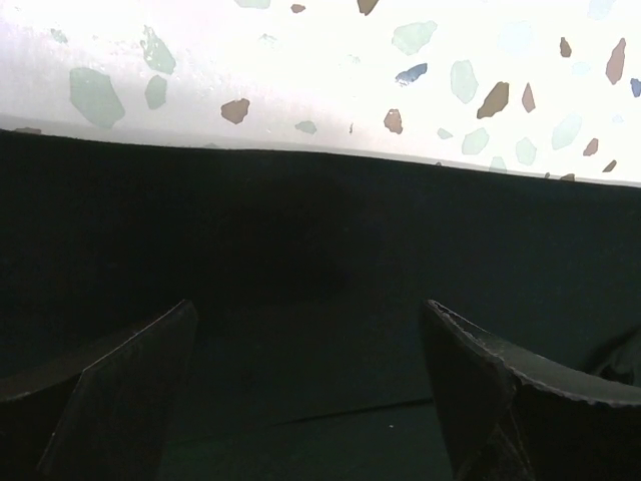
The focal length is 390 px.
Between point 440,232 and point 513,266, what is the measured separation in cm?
5.4

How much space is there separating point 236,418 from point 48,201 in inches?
4.89

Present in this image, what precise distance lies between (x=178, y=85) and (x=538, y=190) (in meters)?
0.176

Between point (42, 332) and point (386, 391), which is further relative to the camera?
point (386, 391)

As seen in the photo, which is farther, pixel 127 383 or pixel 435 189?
pixel 435 189

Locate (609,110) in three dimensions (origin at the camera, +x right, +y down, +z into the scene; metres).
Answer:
(0.149, -0.070, 0.203)

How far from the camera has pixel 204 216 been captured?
154 millimetres

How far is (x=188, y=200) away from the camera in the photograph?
15.0cm

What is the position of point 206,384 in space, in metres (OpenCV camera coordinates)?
(-0.055, 0.064, 0.177)

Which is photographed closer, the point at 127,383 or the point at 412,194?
the point at 127,383

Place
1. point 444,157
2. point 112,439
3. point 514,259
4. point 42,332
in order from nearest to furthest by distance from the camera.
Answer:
point 112,439
point 42,332
point 444,157
point 514,259

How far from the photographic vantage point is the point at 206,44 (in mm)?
136

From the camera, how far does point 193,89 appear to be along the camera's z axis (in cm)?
14.0

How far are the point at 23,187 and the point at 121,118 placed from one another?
1.58 inches

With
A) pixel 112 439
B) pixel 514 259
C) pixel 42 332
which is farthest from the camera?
pixel 514 259

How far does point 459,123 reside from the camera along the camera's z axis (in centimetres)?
17.8

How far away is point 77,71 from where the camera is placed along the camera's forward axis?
0.127 metres

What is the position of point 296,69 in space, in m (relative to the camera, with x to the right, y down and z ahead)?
(-0.011, -0.066, 0.148)

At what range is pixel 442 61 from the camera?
0.166 metres

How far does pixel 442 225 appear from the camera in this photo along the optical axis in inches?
7.48

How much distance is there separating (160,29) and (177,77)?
0.051 ft

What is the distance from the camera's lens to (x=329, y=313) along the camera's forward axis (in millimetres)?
186

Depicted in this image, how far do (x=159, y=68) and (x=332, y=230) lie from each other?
9.0 centimetres
